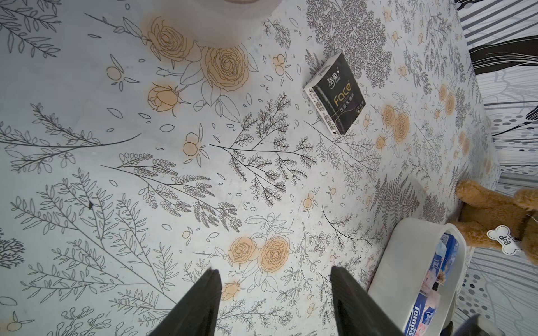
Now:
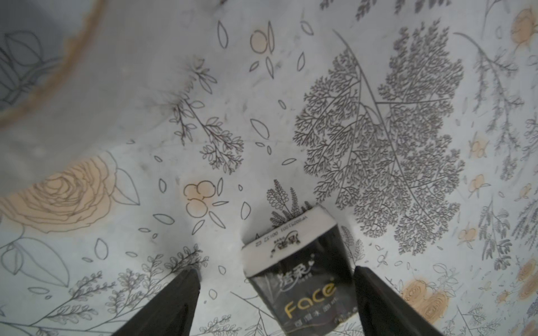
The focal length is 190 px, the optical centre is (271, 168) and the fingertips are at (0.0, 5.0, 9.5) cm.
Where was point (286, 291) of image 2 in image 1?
[332, 88]
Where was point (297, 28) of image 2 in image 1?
out of view
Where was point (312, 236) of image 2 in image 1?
[333, 60]
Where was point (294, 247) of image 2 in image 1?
[328, 67]
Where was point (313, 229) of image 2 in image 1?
[332, 58]
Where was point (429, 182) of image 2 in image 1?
[372, 40]
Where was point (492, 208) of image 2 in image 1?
[408, 51]
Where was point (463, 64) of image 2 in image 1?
out of view
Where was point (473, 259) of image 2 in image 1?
[411, 87]
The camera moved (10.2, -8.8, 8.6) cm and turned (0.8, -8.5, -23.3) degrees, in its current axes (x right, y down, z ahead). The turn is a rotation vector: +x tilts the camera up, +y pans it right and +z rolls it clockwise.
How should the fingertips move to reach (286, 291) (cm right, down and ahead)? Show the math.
Same point in image 1: (332, 88)
Lens distortion: small, but non-square pixels can throw off triangulation
Depth ~ 8.6 cm
Right of the camera ~ 0.7 cm
Down from the camera ~ 5.2 cm
From the fingertips = (right, down, depth) - fingertips = (0.7, 5.2, 8.6) - (0.0, 5.0, 9.5) = (0.7, 0.2, -0.9) cm
If I closed now, would that point be between the fingertips? yes
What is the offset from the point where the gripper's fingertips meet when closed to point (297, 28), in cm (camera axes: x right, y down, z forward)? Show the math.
Same point in image 1: out of view, so can't triangulate
Depth ~ 8.1 cm
Right of the camera ~ 1.1 cm
Down from the camera ~ -5.6 cm
From the fingertips = (right, down, depth) - fingertips = (1.1, -5.6, 8.1) - (0.0, 5.0, 9.5) = (1.1, -10.6, -1.4) cm
If I closed now, would that point be between the fingertips? no
